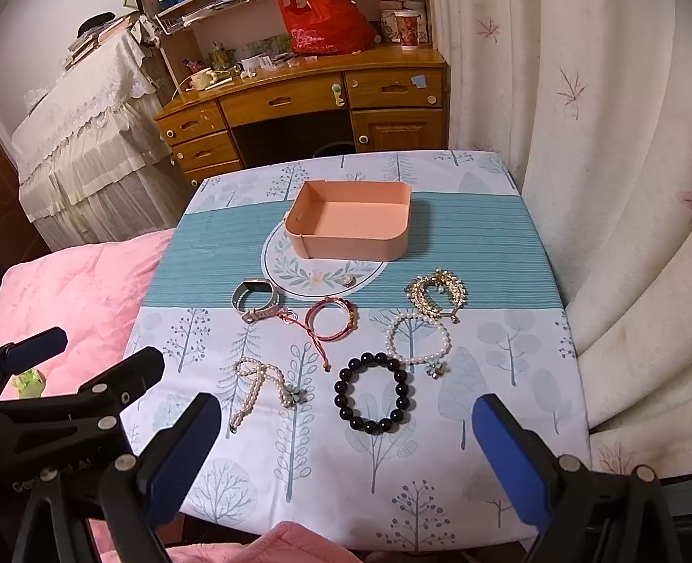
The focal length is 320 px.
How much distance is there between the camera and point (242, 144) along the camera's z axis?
1.222 m

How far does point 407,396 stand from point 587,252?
0.992 feet

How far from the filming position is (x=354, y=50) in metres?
0.986

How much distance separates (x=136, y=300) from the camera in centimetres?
67.0

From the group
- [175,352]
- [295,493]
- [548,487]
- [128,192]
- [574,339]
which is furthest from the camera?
[128,192]

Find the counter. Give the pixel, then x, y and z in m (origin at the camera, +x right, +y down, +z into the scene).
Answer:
(414, 466), at (0.071, 0.187, 0.276)

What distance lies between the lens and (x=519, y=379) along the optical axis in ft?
1.007

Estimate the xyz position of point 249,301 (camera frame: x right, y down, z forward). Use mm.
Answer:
(-139, 27, 436)

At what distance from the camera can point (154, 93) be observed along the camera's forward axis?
1.084 m

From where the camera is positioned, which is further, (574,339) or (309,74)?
(309,74)

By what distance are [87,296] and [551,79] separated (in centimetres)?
117.4

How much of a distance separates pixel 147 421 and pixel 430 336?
401mm

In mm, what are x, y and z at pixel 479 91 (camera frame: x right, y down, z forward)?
(320, -466, 614)

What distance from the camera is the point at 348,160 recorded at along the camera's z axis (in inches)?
23.97

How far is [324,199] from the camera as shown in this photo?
0.529m

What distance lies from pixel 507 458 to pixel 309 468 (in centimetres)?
27.0

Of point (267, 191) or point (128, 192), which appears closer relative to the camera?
point (267, 191)

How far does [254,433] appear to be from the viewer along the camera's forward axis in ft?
1.057

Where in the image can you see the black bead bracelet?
(372,392)
